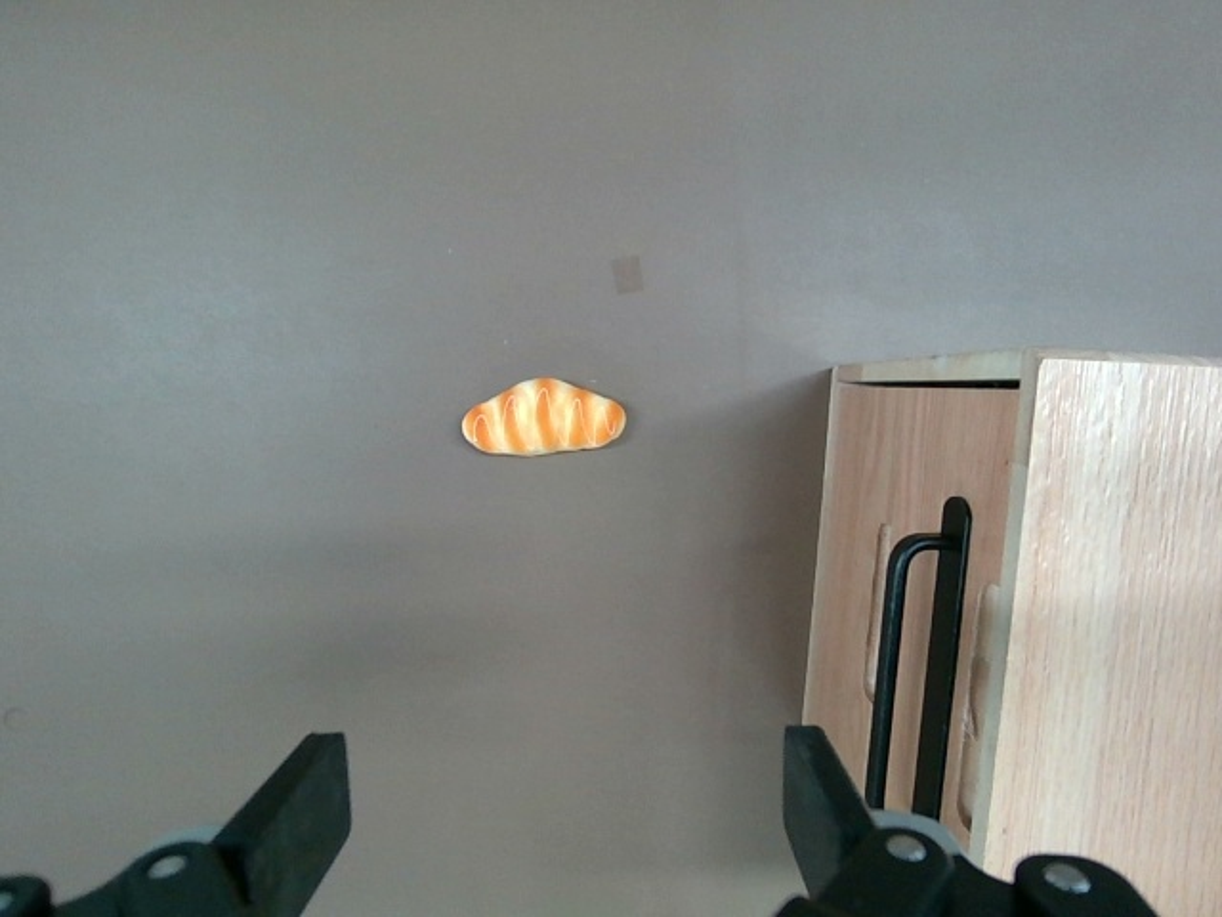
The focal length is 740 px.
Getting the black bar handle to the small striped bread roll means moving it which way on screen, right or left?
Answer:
left
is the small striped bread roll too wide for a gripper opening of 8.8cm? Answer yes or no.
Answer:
No.
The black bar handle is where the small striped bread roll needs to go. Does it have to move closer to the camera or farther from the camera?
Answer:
closer
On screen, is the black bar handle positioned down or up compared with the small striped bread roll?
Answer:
down
